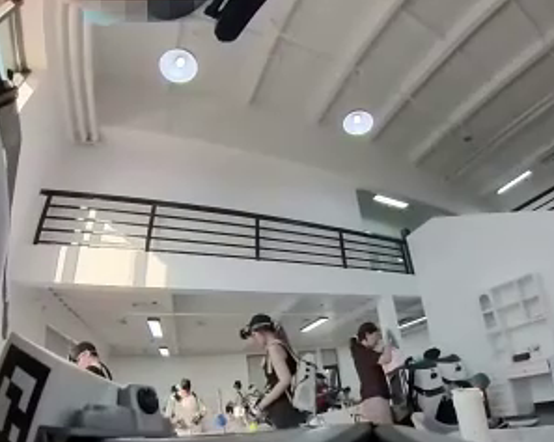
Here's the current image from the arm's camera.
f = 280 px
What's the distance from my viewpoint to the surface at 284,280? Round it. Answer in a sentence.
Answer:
That's 4.1 meters.
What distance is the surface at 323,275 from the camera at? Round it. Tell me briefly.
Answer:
About 4.3 meters from the camera.
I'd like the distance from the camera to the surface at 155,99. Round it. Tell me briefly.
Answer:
5.0 meters from the camera.
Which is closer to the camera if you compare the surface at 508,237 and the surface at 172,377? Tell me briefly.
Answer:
The surface at 508,237, by the look of it.
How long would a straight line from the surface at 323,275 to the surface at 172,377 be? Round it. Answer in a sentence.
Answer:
I'd say 5.0 meters.
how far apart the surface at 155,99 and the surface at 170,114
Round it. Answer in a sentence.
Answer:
I'd say 0.4 meters.
